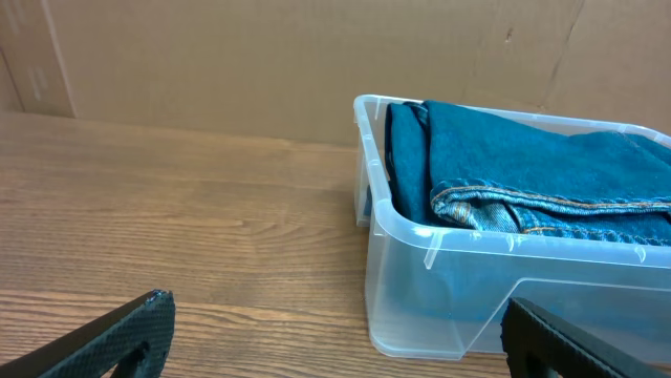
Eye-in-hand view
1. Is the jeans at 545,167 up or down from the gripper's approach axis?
down
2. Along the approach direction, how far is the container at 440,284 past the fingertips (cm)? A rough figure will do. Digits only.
9
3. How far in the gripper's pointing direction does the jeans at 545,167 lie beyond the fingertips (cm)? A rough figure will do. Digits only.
20
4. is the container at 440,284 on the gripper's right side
Yes.
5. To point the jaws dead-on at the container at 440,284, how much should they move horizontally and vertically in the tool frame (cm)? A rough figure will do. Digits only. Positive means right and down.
+6, +7
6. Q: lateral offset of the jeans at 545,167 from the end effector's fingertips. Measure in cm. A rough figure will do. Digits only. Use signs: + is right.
+18
